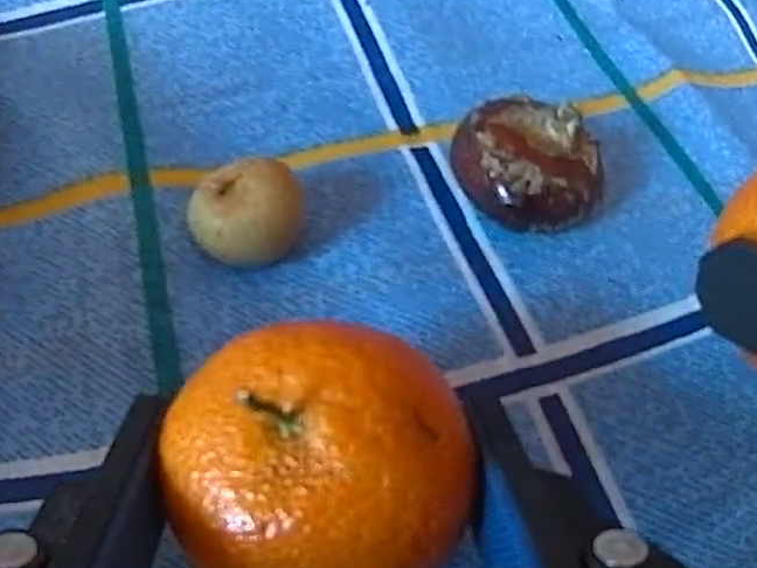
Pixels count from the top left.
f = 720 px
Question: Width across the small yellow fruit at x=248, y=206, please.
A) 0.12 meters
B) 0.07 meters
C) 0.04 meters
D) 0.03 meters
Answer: D)

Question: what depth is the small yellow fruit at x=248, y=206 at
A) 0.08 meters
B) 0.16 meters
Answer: B)

